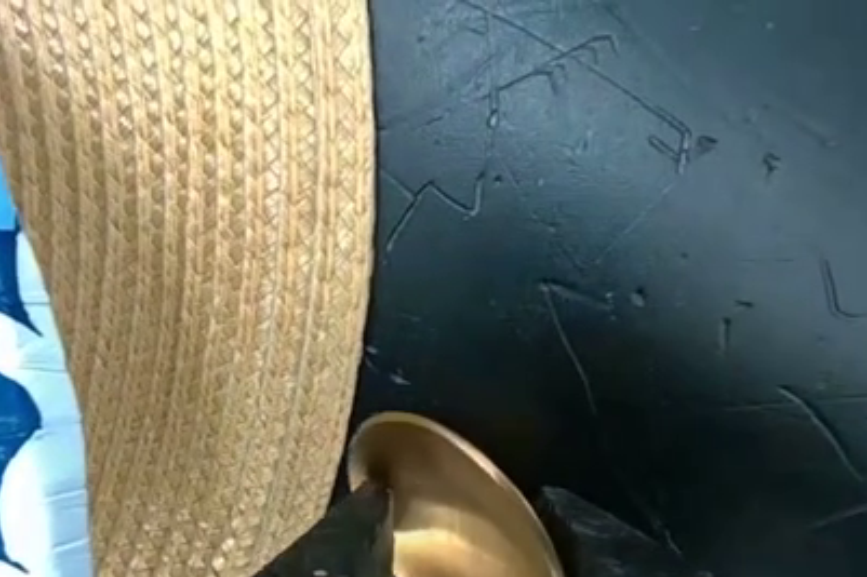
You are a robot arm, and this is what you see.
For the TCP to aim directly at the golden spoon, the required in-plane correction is 0 millimeters to the right and 6 millimeters down.
